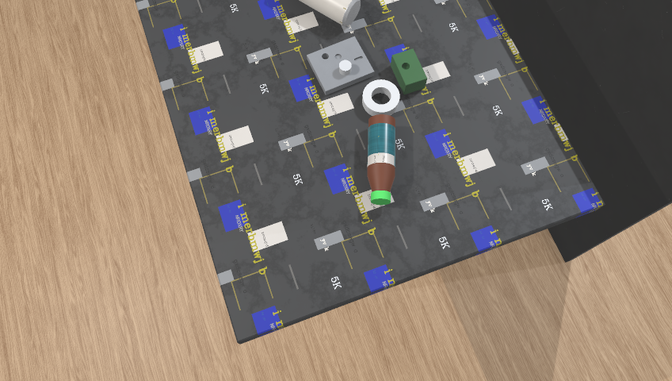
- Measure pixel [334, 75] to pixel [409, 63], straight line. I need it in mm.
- approx. 125 mm
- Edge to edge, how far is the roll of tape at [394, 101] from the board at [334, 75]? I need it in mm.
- approx. 18 mm
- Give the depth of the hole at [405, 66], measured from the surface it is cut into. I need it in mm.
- approx. 8 mm
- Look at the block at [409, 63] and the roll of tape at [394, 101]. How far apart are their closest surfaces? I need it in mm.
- approx. 11 mm
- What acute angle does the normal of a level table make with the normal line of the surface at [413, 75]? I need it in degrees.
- approx. 0°
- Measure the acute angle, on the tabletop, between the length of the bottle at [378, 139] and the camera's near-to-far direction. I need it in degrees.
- approx. 3°
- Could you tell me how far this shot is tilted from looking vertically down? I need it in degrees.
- approx. 20°
